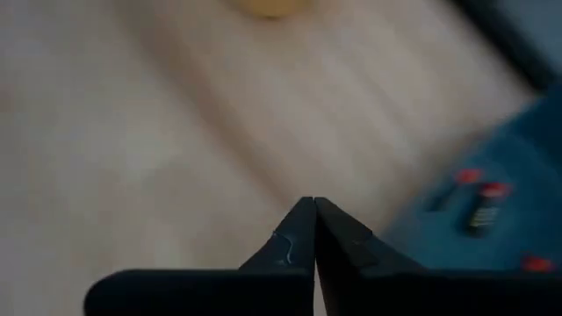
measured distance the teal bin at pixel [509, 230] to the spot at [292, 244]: 25.4 cm
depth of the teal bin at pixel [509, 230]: 23.5 cm
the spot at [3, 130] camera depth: 21.3 cm
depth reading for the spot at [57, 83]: 22.5 cm
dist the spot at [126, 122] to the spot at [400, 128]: 23.0 cm
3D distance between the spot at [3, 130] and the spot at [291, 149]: 21.9 cm
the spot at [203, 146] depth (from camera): 22.7 cm
